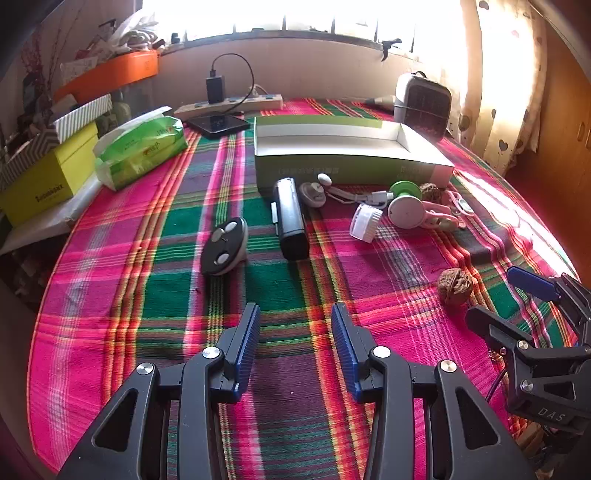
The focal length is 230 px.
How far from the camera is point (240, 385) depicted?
69 mm

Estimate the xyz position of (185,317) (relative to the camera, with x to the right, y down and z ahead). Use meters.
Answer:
(-0.069, 0.042, 0.129)

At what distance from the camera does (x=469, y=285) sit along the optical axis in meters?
0.121

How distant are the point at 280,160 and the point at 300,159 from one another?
0.062 feet

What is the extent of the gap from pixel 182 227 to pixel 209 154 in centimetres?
14.8

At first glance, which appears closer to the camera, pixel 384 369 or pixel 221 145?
pixel 384 369

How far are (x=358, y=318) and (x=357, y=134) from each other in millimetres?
301

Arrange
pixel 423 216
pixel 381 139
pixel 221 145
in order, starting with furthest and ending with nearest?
pixel 381 139 > pixel 221 145 > pixel 423 216

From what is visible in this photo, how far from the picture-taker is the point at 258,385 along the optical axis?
10.4 centimetres

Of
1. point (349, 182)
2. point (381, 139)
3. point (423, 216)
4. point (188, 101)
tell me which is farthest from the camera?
point (188, 101)

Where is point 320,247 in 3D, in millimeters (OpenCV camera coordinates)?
(18, -3, 169)

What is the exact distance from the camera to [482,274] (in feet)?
0.507

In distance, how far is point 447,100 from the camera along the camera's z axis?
28.7cm

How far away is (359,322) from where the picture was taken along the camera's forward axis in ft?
0.425

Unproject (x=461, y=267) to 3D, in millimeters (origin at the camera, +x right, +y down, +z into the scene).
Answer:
(145, 14, 160)

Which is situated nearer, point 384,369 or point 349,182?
point 384,369

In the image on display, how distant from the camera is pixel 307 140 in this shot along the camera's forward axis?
0.988 ft

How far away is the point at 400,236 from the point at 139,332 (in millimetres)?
214

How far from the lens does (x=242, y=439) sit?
0.083 m

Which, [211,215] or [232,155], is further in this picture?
[232,155]

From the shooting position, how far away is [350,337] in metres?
0.087

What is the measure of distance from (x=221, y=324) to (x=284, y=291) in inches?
1.77

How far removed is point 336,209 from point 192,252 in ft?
0.420
